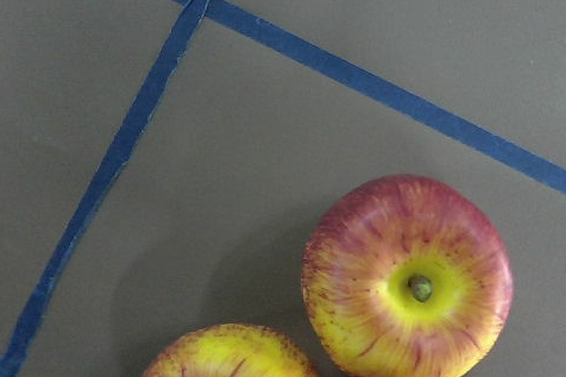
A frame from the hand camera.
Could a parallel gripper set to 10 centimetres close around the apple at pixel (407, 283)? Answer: yes
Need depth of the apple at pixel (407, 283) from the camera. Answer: about 17.3 centimetres
